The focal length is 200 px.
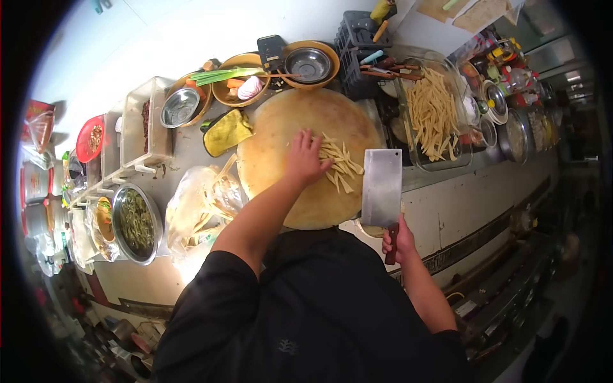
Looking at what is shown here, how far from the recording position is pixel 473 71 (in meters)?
0.534

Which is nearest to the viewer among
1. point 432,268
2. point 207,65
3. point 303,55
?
point 207,65

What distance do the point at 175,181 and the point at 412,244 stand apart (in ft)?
2.480

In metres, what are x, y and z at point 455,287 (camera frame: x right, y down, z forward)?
(1.339, 0.937, 1.364)

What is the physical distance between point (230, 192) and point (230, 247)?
11.94 inches

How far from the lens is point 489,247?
1.542 meters

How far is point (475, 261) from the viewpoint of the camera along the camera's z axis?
59.67 inches

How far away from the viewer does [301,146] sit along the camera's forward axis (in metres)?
0.519

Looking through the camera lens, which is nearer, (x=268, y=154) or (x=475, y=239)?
(x=268, y=154)

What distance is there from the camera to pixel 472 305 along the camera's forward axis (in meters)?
0.994

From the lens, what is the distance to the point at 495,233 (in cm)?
156.1

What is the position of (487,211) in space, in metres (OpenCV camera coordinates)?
(1.805, 0.227, 1.477)

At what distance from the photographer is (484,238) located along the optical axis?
151.2 centimetres

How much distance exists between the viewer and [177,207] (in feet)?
1.586

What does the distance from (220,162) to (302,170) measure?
0.296 meters

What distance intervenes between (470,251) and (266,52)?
2.310 meters

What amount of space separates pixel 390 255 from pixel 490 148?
759 mm

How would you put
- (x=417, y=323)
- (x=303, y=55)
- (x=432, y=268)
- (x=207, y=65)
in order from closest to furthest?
(x=417, y=323) → (x=207, y=65) → (x=303, y=55) → (x=432, y=268)

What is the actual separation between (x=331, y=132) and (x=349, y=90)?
0.466 feet

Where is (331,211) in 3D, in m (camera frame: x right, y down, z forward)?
(0.043, 0.060, 0.566)

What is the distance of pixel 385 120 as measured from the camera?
0.544 meters

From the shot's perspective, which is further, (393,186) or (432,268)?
(432,268)
